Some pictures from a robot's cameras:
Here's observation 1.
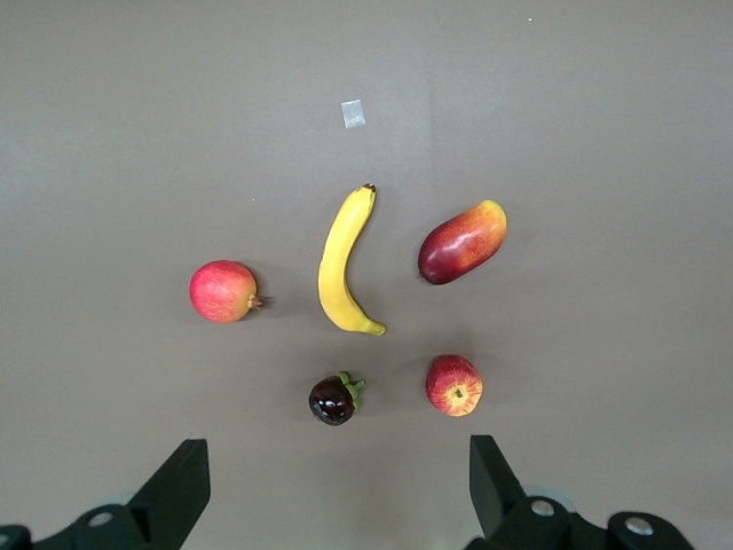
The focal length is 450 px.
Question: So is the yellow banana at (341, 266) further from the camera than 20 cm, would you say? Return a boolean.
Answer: True

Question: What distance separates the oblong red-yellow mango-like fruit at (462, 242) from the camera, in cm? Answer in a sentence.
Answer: The oblong red-yellow mango-like fruit at (462, 242) is at a depth of 50.0 cm.

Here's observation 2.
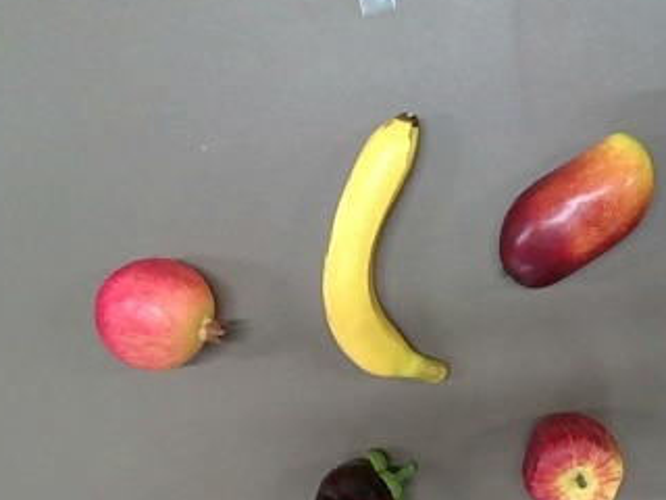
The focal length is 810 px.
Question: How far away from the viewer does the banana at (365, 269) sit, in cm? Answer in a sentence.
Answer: The camera is separated from the banana at (365, 269) by 55.1 cm.

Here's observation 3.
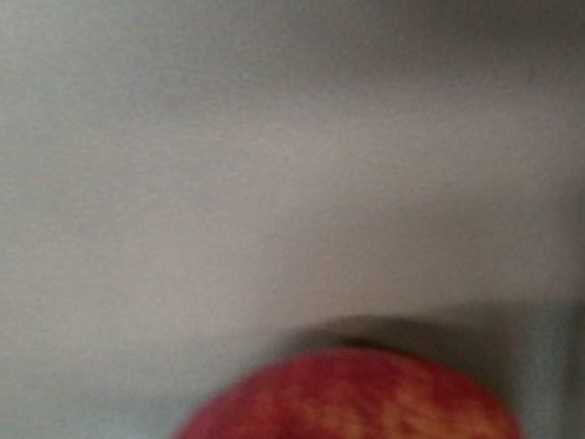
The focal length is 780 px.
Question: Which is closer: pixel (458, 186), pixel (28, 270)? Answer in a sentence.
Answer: Between pixel (458, 186) and pixel (28, 270), the lens is nearest to pixel (458, 186).

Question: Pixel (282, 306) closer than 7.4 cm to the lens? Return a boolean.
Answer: False

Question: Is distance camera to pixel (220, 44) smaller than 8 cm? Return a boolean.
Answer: False

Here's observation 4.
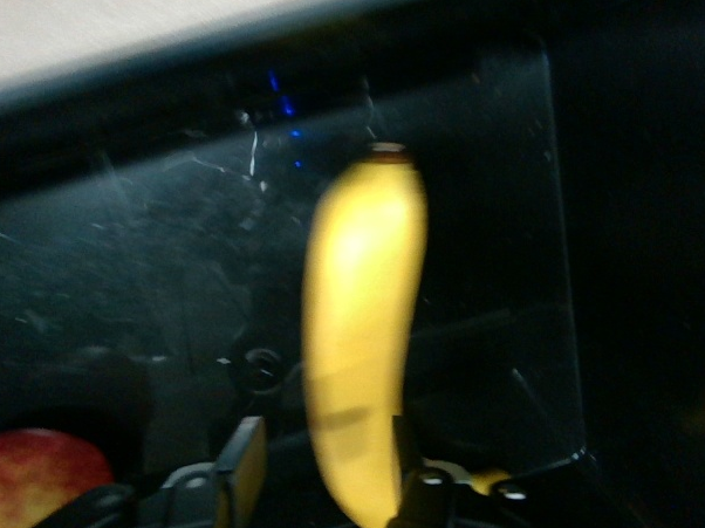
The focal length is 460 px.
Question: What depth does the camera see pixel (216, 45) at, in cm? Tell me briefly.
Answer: In camera coordinates, pixel (216, 45) has a depth of 13.6 cm.

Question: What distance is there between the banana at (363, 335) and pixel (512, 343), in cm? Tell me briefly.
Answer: The banana at (363, 335) and pixel (512, 343) are 8.5 cm apart.

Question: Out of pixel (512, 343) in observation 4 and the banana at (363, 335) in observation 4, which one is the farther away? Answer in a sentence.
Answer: When pixel (512, 343) in observation 4 and the banana at (363, 335) in observation 4 are compared by camera distance, the farther is pixel (512, 343) in observation 4.

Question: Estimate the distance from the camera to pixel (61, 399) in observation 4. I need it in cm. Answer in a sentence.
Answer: The z-distance from the camera to pixel (61, 399) in observation 4 is 20.3 cm.

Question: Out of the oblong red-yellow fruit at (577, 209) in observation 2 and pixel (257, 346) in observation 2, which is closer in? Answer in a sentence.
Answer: From the camera's viewpoint, the closer of the oblong red-yellow fruit at (577, 209) in observation 2 and pixel (257, 346) in observation 2 is the oblong red-yellow fruit at (577, 209) in observation 2.

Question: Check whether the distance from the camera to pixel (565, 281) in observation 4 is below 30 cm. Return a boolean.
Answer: True

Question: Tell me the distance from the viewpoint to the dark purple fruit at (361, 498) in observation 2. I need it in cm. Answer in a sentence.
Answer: The dark purple fruit at (361, 498) in observation 2 lies at roughly 56.0 cm from the camera.

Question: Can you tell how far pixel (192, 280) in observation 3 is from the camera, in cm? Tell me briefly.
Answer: Pixel (192, 280) in observation 3 is at a depth of 14.6 cm.

